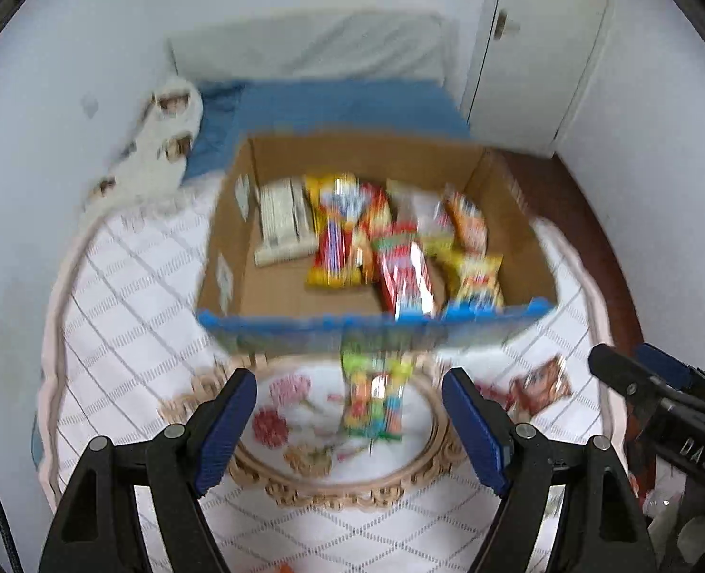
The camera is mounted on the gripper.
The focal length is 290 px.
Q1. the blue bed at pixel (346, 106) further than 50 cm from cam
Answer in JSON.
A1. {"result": true}

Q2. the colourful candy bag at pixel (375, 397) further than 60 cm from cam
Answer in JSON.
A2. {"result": false}

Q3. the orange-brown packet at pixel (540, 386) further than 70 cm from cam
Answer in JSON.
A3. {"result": false}

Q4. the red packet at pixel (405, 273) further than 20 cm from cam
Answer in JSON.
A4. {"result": true}

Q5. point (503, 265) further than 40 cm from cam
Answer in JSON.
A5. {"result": false}

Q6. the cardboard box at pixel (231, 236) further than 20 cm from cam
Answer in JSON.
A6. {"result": true}

